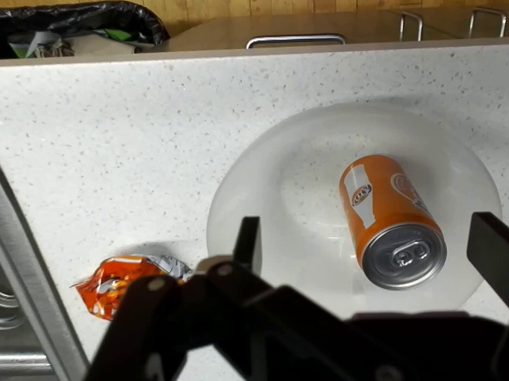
The width across the can at (382, 196) works out to 5.5cm.
The estimated distance from the can at (382, 196) to the black-bagged bin at (140, 21) is 56.8cm.
Of the black-bagged bin at (140, 21) and the can at (382, 196), the more remote from the camera is the black-bagged bin.
